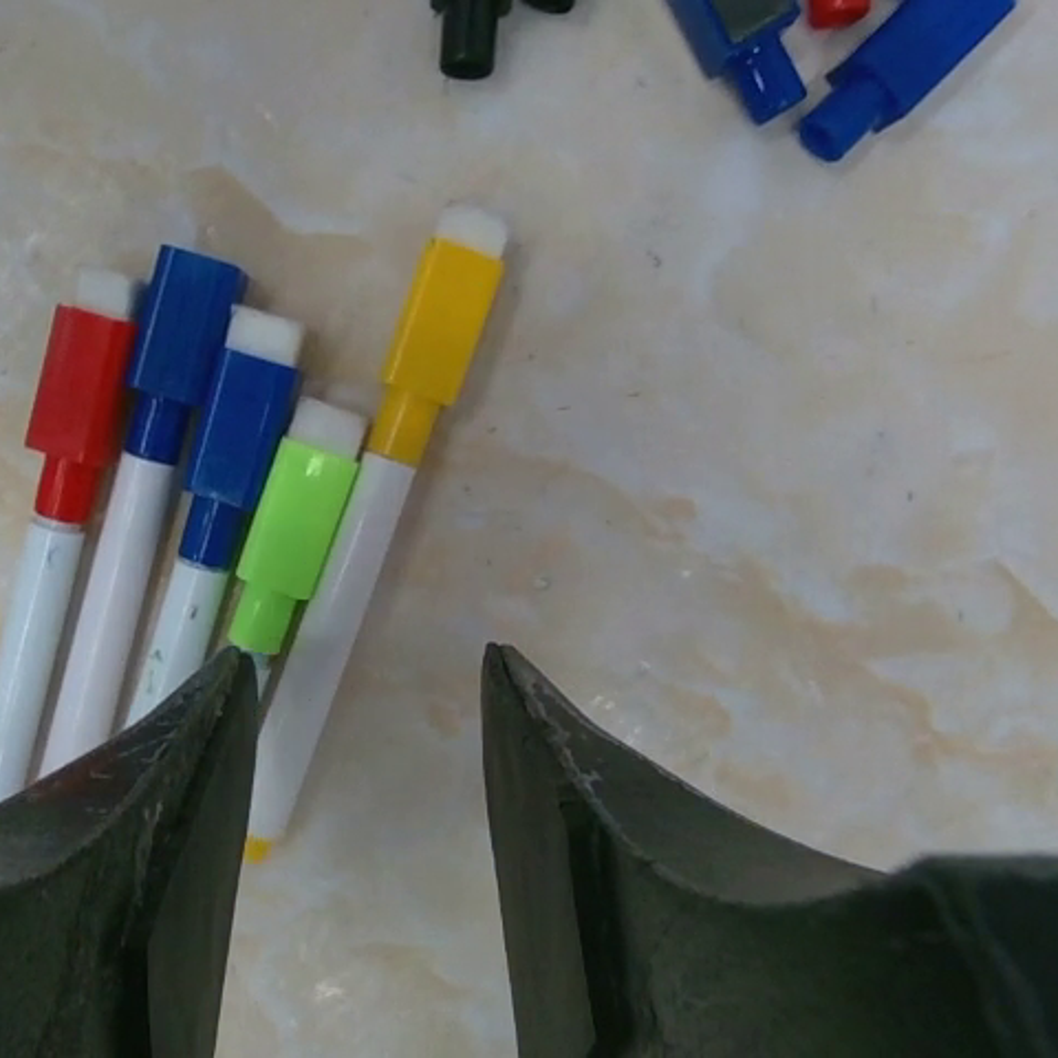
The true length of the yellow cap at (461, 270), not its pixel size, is 4.1 cm.
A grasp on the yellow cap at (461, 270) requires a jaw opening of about 1.2 cm.
